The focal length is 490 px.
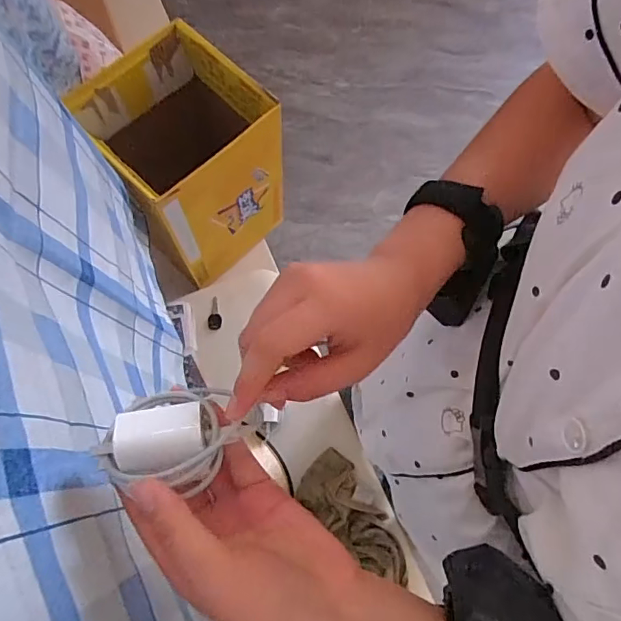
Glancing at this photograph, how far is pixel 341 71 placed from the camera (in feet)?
4.91

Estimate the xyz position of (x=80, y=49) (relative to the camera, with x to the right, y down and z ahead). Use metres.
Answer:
(-0.426, -0.483, 0.907)

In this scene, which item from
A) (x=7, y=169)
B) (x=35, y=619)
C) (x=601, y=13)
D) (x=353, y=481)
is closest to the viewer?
(x=35, y=619)

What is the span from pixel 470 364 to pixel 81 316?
0.30m

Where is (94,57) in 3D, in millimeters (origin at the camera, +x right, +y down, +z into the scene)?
(-408, -477, 923)

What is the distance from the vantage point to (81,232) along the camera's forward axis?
41.3 cm

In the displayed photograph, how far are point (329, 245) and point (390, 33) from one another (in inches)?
28.90

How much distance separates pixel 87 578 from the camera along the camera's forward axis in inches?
9.25

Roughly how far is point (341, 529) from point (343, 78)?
129.7 centimetres

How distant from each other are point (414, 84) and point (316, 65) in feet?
0.99

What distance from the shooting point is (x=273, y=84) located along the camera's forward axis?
147.6 cm

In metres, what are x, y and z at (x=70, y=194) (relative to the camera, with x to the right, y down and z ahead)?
(-0.198, -0.096, 0.404)

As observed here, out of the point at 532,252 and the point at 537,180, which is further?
the point at 537,180

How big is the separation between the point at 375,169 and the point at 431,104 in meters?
0.28

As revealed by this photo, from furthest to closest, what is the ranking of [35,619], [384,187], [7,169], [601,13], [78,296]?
[384,187] → [78,296] → [7,169] → [601,13] → [35,619]

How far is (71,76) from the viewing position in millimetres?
637

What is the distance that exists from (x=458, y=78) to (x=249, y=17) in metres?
0.67

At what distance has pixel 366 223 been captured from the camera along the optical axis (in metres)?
1.40

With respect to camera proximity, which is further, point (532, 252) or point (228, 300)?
point (228, 300)

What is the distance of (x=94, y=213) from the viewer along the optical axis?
0.45 metres

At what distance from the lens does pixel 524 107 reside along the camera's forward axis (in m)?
0.34

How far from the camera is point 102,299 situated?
43.5cm
